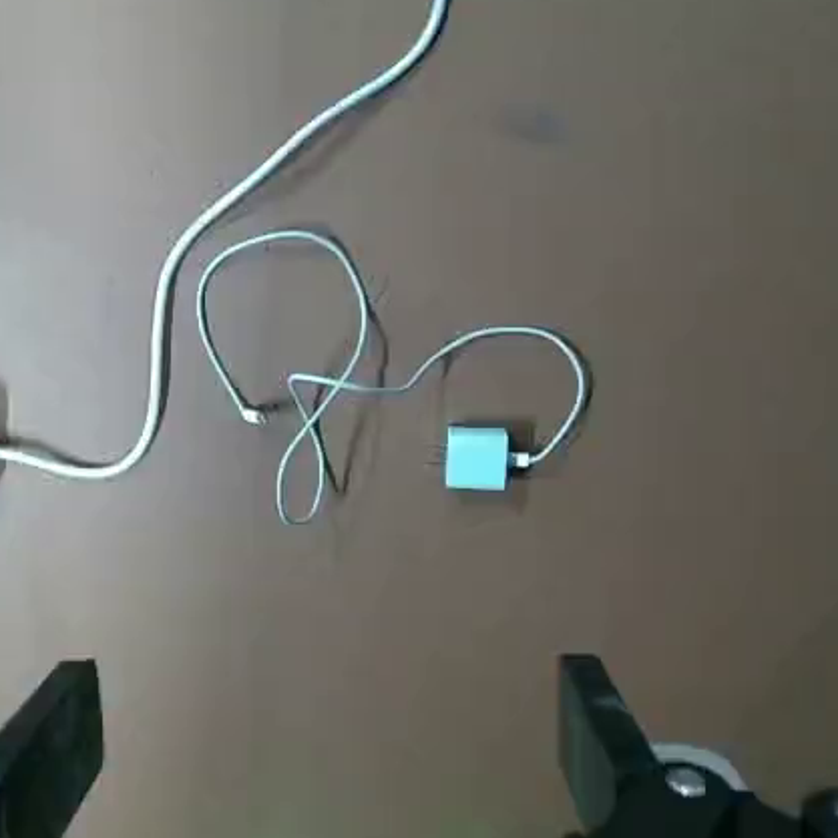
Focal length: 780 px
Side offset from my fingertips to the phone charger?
right: 7.7 cm
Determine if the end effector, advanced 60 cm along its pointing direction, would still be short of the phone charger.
no
